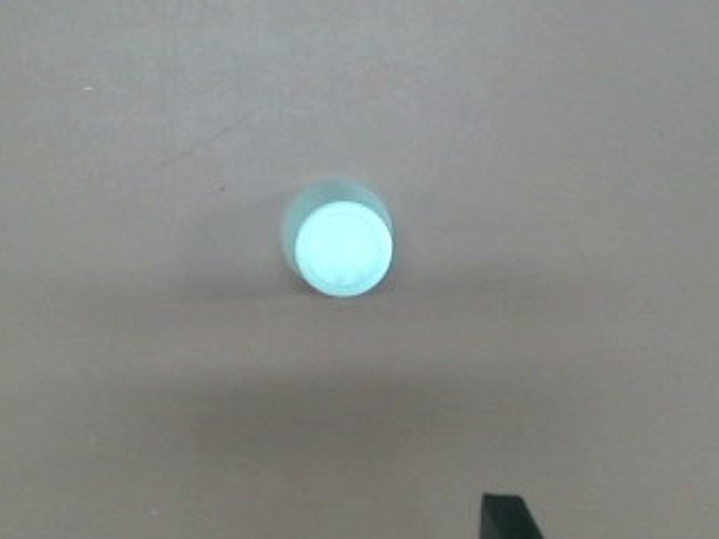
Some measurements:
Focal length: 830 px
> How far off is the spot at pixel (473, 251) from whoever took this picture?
57.0 centimetres.
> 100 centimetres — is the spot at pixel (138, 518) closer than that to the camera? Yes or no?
Yes.
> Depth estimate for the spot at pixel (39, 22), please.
52.3 centimetres.
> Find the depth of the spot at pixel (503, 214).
56.7 centimetres.
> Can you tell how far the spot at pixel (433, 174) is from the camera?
55.9 centimetres.
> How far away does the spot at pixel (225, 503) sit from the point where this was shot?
58.4 centimetres.
